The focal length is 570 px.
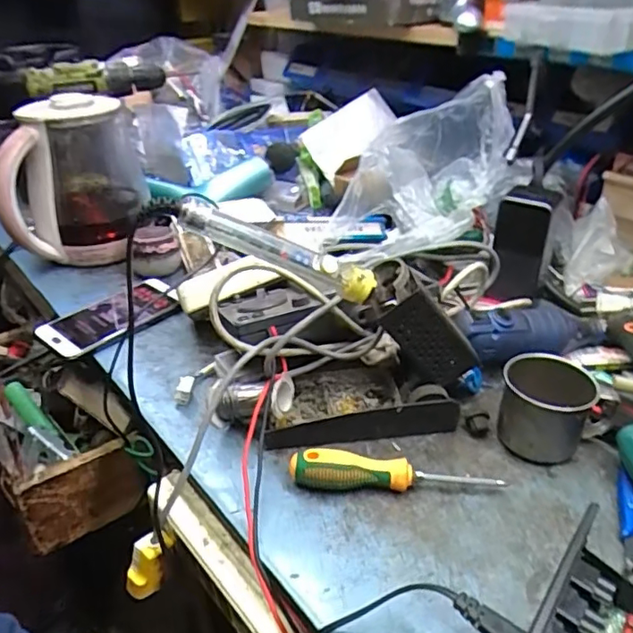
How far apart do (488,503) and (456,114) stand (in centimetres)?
41.6

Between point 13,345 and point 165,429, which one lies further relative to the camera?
point 13,345

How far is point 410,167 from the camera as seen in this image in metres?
0.625

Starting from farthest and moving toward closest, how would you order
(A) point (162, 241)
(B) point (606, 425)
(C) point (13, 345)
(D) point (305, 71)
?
(D) point (305, 71)
(C) point (13, 345)
(A) point (162, 241)
(B) point (606, 425)

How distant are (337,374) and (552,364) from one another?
18.1cm

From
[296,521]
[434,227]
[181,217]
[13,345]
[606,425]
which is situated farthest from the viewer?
[13,345]

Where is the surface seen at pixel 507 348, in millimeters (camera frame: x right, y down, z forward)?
(176, 29, 527)

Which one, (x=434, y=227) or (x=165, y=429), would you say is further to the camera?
(x=434, y=227)

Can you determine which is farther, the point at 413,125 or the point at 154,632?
the point at 154,632

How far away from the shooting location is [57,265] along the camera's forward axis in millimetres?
758

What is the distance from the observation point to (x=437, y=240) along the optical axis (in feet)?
1.840

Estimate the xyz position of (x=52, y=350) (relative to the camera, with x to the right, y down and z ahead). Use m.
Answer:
(-0.273, 0.035, 0.590)

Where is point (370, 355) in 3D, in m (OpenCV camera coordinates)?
(0.046, 0.033, 0.488)

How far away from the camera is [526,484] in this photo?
1.427ft

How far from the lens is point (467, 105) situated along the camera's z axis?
606 mm

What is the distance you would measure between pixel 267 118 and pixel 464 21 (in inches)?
15.87

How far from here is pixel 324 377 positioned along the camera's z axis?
515 millimetres

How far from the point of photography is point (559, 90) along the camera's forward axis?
73.9cm

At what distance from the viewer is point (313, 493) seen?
0.429 metres

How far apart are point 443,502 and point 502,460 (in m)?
0.068

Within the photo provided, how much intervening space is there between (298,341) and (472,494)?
0.598 ft

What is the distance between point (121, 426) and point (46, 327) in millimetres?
131

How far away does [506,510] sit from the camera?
1.358 ft
